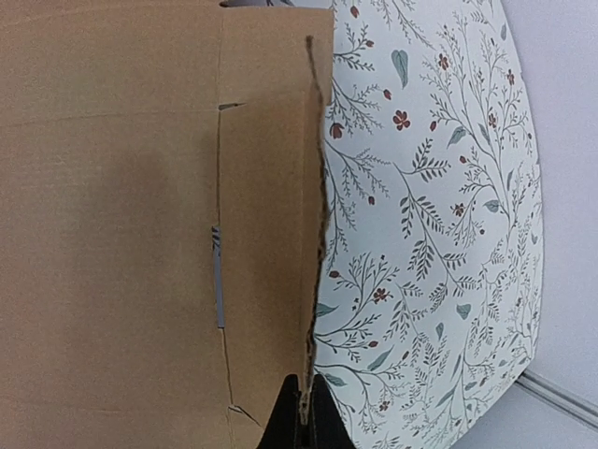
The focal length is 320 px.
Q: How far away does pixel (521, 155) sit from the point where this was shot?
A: 31.4 centimetres
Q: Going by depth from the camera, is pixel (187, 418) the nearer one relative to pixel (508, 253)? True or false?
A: True
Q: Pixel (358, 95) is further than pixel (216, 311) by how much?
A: 3.2 centimetres
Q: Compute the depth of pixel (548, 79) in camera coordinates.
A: 27.3 centimetres
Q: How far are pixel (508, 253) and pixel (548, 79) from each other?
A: 22.1 centimetres
